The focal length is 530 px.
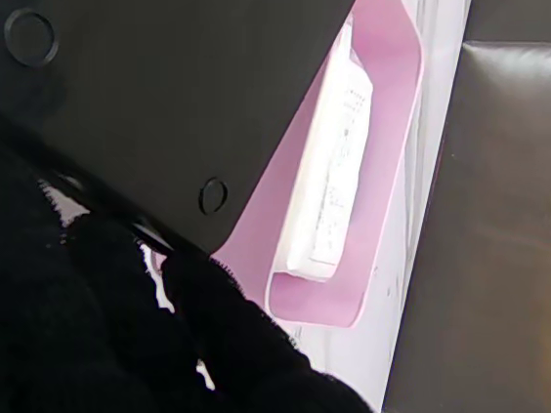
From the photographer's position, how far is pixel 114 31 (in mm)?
111

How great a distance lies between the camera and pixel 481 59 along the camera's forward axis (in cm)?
58.3

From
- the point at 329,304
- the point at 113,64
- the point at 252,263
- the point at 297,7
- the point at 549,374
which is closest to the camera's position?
the point at 113,64

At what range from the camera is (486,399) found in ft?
1.701

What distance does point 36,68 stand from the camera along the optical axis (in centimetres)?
10.0

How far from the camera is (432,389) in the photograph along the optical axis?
0.542 metres

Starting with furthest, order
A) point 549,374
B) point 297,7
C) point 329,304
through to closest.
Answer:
1. point 549,374
2. point 329,304
3. point 297,7

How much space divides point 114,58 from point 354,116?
0.605 ft

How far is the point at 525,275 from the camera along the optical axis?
52.2 centimetres

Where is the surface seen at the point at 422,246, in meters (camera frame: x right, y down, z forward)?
(0.152, 0.041, 0.576)

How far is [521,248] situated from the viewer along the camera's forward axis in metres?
0.528

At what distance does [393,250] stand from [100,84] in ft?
1.429

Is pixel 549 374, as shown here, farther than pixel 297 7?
Yes

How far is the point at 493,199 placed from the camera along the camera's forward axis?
1.799ft

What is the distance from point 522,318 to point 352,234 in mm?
294

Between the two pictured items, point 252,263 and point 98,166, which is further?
point 252,263

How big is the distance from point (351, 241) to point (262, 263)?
0.349ft

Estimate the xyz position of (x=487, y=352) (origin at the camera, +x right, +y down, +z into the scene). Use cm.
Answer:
(19.8, 13.7, 52.5)

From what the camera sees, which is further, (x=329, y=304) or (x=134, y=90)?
(x=329, y=304)

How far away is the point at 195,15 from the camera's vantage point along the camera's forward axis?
0.125 metres

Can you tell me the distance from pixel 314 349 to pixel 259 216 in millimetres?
217

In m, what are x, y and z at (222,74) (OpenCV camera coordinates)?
(-0.014, -0.034, 0.135)

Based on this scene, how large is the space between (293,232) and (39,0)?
14.4 centimetres
